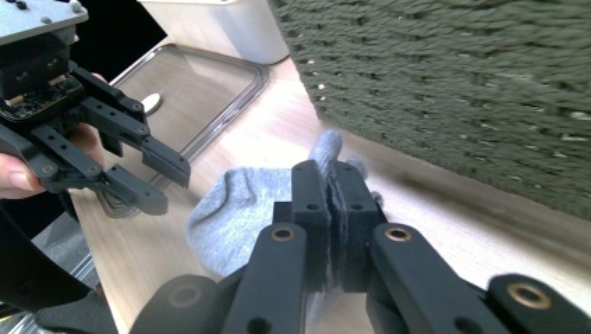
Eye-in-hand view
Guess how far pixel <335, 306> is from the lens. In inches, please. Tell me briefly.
Pixel <335, 306> has a depth from the camera of 5.9 inches.
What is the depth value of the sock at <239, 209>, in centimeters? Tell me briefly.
In this image, the depth of the sock at <239, 209> is roughly 20.1 centimeters.
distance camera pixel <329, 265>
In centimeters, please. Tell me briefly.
The distance between the lens and pixel <329, 265> is 8.3 centimeters.
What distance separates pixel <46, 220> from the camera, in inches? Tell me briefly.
The camera is separated from pixel <46, 220> by 51.3 inches.
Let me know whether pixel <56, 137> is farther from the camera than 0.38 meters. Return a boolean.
false
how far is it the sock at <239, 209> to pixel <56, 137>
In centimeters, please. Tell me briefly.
The segment joining the sock at <239, 209> and pixel <56, 137> has a length of 12.1 centimeters.
